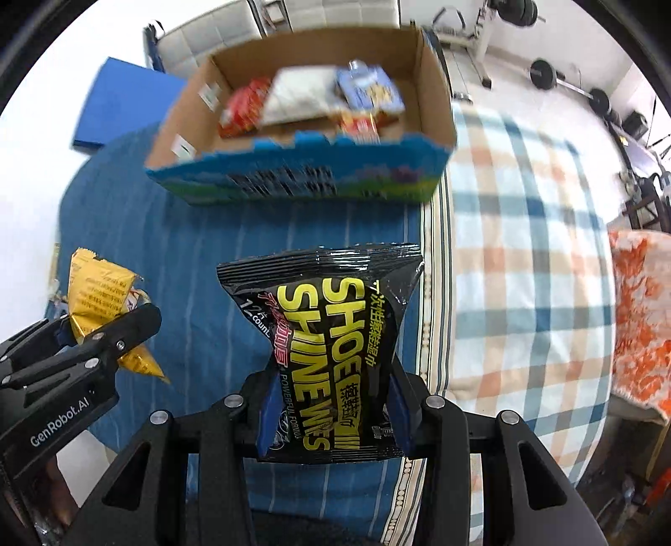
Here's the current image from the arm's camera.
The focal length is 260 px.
Say the depth of the plaid cloth @ (524, 252).
Options: 17.6cm | 27.3cm
27.3cm
the camera and the point at (361, 395) less than 4cm apart?
Options: No | Yes
No
Guess how far the black pack @ (331, 336) is from the lens.
Options: 9.4cm | 4.4cm
9.4cm
Give me the range from the camera to the point at (277, 399).
Options: 5.4cm | 14.9cm | 9.0cm
9.0cm
How far does the point at (341, 392) lie from the point of view of this shot?
Options: 10.2cm | 14.6cm | 4.9cm | 7.1cm
10.2cm
The black pack @ (331, 336) to the plaid cloth @ (524, 252), how far?
Options: 13.2cm | 8.6cm | 20.4cm | 31.4cm
31.4cm
Give me the range from the camera to the point at (302, 99).
Options: 30.7cm | 64.7cm
30.7cm
